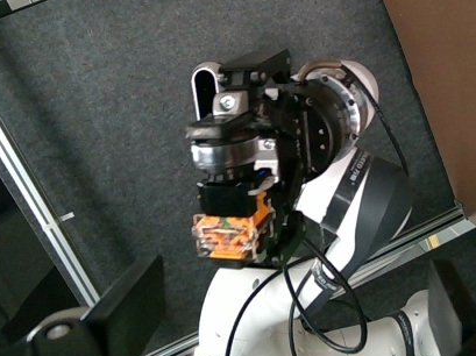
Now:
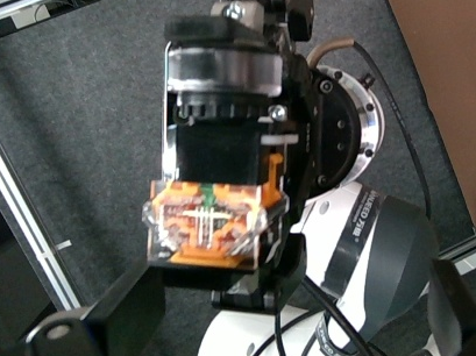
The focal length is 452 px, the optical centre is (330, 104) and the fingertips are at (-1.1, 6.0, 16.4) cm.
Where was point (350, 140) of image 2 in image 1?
[330, 142]
